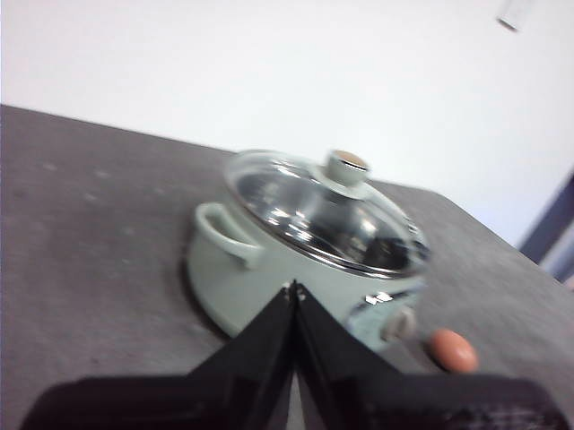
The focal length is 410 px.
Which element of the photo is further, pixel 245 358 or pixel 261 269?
pixel 261 269

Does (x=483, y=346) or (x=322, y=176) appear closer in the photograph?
(x=322, y=176)

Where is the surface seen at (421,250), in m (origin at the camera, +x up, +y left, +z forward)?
(-0.038, -0.138, 0.442)

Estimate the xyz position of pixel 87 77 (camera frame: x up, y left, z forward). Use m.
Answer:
(0.238, 0.355, 0.706)

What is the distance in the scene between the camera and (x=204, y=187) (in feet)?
2.222

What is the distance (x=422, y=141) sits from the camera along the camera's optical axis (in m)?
1.128

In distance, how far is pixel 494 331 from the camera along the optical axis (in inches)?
24.85

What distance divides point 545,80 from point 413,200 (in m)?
0.528

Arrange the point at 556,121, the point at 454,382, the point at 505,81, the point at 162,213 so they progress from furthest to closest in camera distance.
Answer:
1. the point at 556,121
2. the point at 505,81
3. the point at 162,213
4. the point at 454,382

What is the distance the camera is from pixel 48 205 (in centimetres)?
48.3

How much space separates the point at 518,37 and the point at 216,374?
123.2 cm

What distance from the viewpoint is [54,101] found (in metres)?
0.705

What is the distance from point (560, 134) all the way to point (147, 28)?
1.297 meters

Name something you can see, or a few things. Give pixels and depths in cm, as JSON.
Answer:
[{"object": "pot", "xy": [261, 270], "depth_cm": 34.7}]

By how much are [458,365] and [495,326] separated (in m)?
0.200

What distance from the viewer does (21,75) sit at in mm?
664

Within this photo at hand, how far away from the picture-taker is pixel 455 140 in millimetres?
1171

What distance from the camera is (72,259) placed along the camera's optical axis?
421mm
